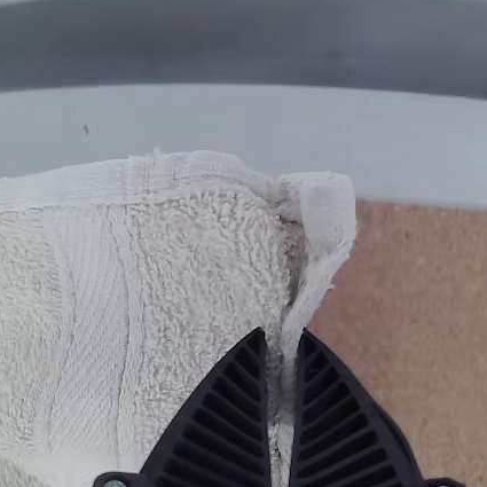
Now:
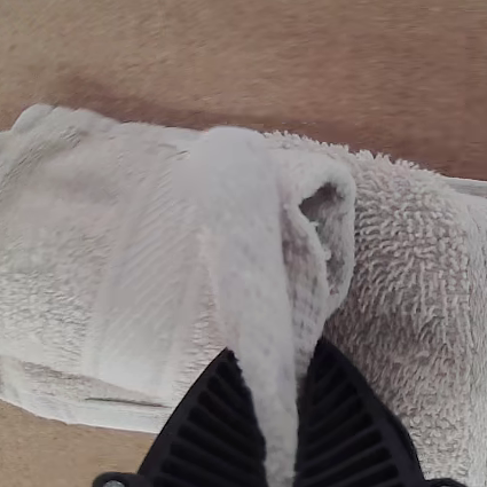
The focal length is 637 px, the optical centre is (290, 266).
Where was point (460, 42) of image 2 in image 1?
[437, 297]
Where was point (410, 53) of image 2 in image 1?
[388, 315]
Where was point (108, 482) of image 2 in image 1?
on the gripper
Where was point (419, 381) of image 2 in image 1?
out of view
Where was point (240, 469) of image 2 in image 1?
on the gripper
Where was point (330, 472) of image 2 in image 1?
on the gripper
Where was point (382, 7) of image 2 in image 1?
[360, 266]
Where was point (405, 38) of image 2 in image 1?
[383, 299]
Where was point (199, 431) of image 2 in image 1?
on the gripper
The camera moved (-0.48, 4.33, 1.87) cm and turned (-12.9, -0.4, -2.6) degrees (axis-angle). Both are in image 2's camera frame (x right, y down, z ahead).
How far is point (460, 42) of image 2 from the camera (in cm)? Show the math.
Same point in image 1: (437, 297)
Lens distortion: too large to triangulate
Depth ≈ 20.9 cm
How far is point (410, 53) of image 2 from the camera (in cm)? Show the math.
Same point in image 1: (388, 315)
Lens distortion: too large to triangulate
Depth ≈ 21.0 cm
